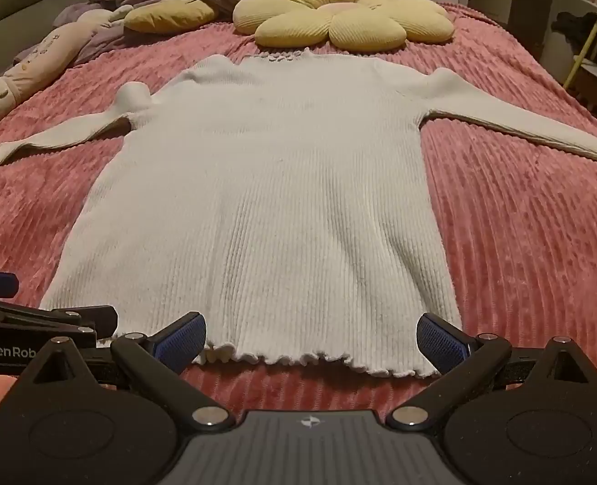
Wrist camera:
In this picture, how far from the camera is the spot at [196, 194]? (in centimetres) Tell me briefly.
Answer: The depth is 32.2 cm.
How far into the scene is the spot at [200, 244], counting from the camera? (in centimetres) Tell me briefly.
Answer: Its depth is about 28.2 cm.
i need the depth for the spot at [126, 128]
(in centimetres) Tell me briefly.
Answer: I'd estimate 46.1 cm.
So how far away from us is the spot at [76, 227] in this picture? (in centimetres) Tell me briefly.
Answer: Around 30.1 cm.
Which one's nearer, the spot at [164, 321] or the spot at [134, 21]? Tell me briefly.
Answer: The spot at [164, 321], I think.
